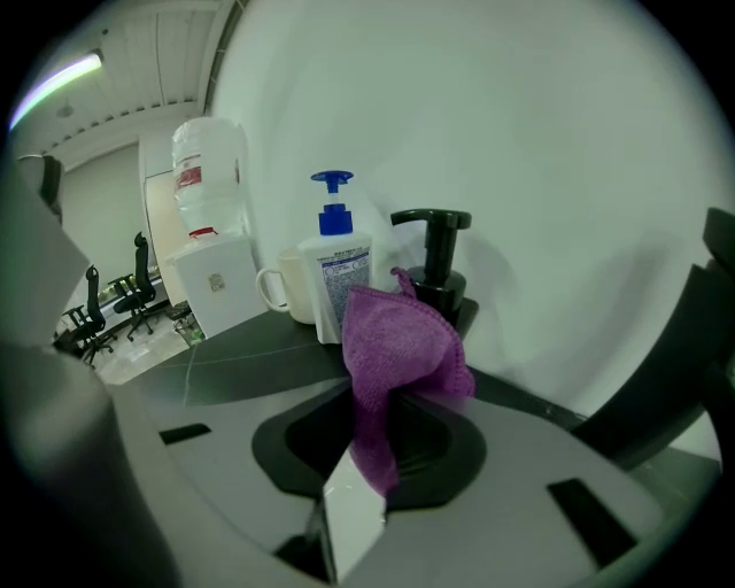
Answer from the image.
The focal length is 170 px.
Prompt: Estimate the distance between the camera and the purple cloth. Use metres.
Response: 0.089 m

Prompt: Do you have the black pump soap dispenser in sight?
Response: Yep

